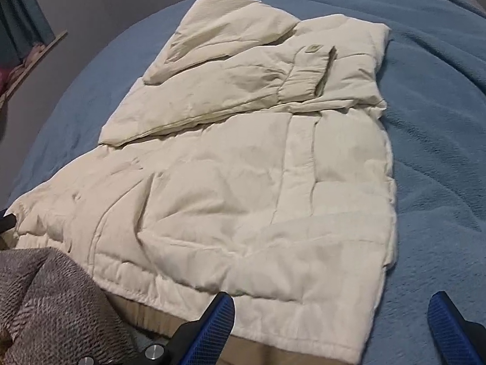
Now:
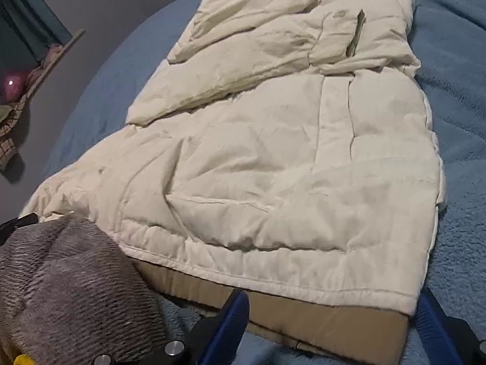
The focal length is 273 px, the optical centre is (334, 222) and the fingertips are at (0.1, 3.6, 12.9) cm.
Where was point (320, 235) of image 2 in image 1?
[278, 288]
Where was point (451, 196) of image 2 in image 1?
[401, 252]
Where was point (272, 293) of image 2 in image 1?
[237, 334]
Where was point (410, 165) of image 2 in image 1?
[364, 222]
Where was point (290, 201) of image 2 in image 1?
[252, 250]
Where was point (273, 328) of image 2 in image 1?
out of view
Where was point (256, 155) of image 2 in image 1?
[222, 198]
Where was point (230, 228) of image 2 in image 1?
[197, 272]
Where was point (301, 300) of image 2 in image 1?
[262, 343]
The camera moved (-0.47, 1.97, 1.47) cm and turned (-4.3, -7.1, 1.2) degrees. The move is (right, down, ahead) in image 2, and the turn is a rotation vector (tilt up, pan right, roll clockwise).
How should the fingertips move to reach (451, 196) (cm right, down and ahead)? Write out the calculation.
Same point in image 1: (401, 252)
Lens distortion: too large to triangulate
Depth by eye ≈ 13.7 cm
Right of the camera ≈ 6.3 cm
Down from the camera ≈ -1.4 cm
Offset = (right, down, depth) − fingertips = (6.3, -1.4, 13.7) − (0.1, 3.6, 12.9) = (6.2, -5.0, 0.8) cm
Between the fingers? no
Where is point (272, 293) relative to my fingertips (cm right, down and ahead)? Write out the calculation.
Same point in image 1: (237, 334)
Lens distortion: too large to triangulate
Depth by eye ≈ 15.0 cm
Right of the camera ≈ -3.6 cm
Down from the camera ≈ 4.0 cm
Offset = (right, down, depth) − fingertips = (-3.6, 4.0, 15.0) − (0.1, 3.6, 12.9) = (-3.7, 0.4, 2.1) cm
Between the fingers? no
